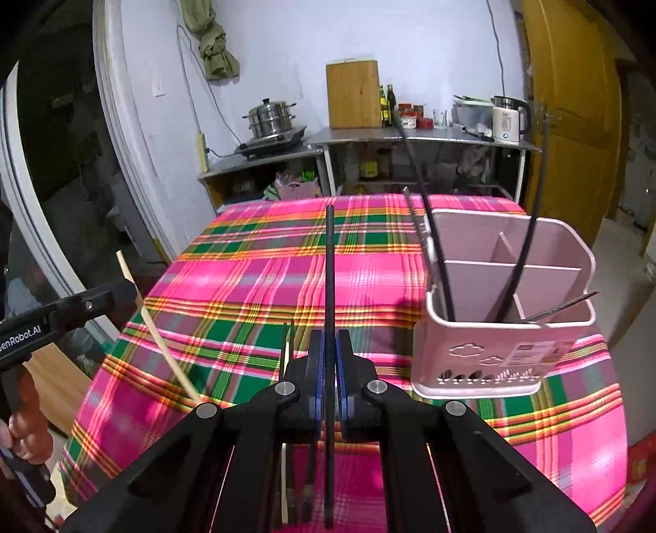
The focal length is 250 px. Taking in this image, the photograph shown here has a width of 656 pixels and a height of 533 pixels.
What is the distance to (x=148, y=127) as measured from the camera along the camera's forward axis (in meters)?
0.839

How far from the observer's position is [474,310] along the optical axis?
0.184 meters

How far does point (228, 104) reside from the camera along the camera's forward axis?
135.5 centimetres

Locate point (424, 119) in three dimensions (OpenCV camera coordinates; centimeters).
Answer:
(55.5, -89.2, 115.9)

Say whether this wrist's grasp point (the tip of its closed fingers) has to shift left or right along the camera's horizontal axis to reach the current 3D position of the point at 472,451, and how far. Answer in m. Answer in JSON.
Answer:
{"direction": "right", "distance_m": 0.039}

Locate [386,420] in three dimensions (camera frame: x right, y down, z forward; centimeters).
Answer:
(1.8, 4.4, 6.5)

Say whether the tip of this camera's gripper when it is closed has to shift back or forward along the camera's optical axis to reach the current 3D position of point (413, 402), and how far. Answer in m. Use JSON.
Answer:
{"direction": "back", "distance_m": 0.058}

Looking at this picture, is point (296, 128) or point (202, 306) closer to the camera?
point (202, 306)

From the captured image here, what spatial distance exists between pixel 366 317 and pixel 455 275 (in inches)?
5.61

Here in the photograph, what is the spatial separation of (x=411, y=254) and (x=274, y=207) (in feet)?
1.215

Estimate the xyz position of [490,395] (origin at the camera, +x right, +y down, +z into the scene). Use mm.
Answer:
(158, 115, 186)

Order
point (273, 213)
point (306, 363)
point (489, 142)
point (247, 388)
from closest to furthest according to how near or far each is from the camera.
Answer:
point (306, 363) → point (247, 388) → point (273, 213) → point (489, 142)

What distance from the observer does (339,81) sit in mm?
1176

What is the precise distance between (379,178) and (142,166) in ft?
4.413

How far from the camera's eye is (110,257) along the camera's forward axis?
7.114 feet

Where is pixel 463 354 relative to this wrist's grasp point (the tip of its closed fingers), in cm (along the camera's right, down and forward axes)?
(9.8, 2.1, 2.9)

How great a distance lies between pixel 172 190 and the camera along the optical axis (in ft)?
3.600

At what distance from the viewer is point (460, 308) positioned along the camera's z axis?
186 mm

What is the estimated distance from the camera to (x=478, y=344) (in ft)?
0.481

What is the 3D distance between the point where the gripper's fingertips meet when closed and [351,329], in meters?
0.162

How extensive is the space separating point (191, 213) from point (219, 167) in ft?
1.011

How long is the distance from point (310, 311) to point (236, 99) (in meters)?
1.714

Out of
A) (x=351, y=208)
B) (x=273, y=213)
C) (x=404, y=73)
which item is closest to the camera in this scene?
(x=351, y=208)

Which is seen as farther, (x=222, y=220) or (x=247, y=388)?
(x=222, y=220)

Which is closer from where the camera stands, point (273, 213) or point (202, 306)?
point (202, 306)

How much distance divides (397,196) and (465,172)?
3.586 ft

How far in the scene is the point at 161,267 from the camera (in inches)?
71.69
